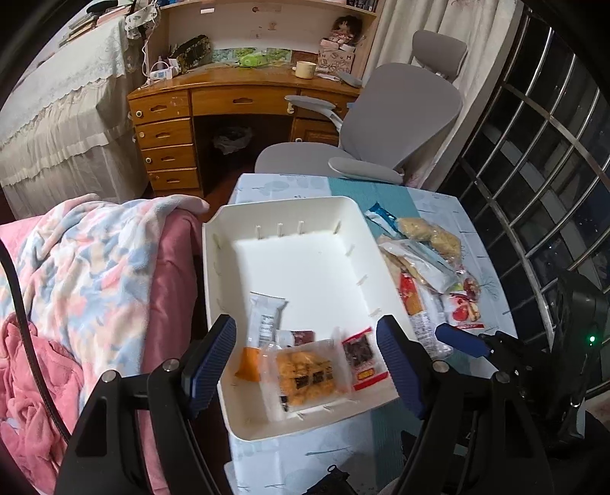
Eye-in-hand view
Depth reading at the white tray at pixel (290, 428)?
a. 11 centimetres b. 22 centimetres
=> b
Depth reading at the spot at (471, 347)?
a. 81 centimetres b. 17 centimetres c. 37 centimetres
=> b
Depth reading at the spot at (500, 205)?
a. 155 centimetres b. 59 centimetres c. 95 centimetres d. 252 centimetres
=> b
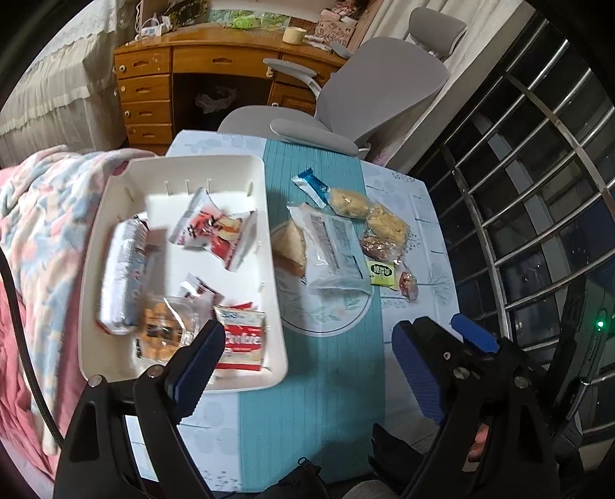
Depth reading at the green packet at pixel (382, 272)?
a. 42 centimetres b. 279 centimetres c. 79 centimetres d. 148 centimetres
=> a
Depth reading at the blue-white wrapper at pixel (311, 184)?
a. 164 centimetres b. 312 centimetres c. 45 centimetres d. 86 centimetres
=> c
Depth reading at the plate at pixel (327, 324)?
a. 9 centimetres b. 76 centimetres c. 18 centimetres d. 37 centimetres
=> d
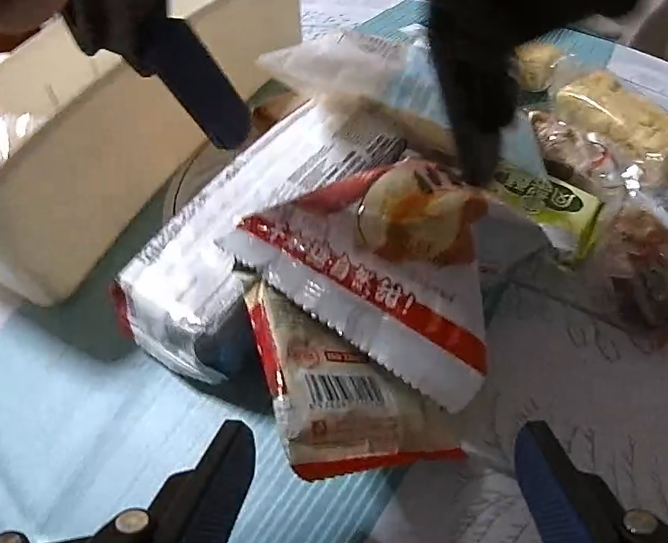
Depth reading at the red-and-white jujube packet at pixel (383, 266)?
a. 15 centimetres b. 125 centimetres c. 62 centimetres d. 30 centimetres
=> a
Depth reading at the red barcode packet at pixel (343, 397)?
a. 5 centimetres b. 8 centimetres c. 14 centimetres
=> c
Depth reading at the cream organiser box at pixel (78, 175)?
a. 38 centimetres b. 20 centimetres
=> b
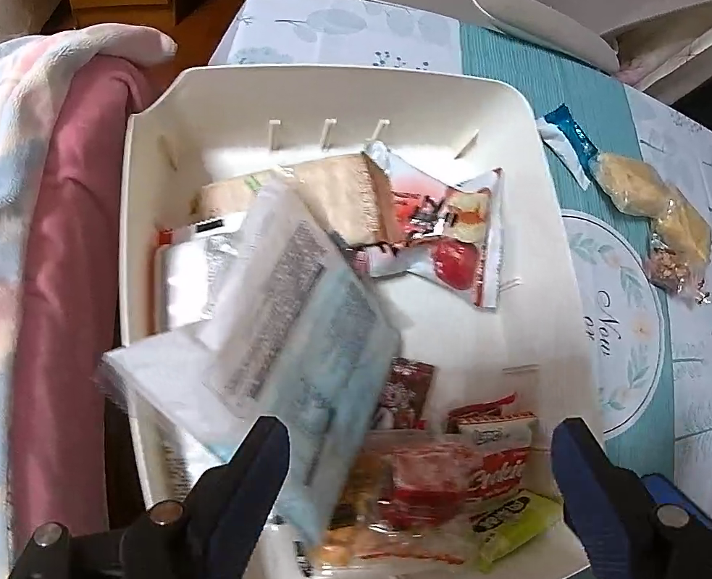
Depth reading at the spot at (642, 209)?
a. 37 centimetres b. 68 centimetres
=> a
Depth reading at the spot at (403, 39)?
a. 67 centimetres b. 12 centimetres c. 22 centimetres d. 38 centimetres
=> d
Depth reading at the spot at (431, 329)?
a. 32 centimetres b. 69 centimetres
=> a
